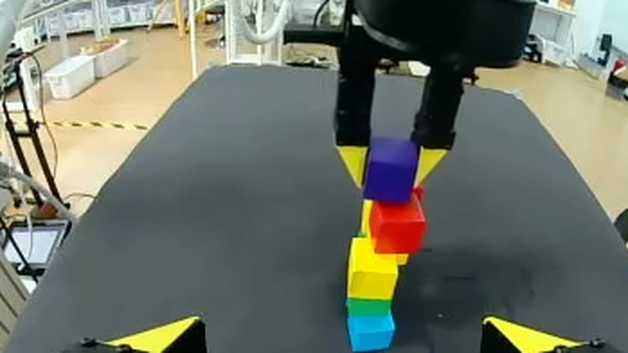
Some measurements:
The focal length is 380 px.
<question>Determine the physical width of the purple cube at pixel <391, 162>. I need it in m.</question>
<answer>0.031m</answer>
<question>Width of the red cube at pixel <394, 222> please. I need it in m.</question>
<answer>0.034m</answer>
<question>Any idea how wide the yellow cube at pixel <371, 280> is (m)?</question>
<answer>0.031m</answer>
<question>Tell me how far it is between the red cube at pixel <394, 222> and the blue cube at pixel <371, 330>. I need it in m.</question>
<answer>0.092m</answer>
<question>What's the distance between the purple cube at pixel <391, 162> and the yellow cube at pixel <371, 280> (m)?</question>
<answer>0.079m</answer>
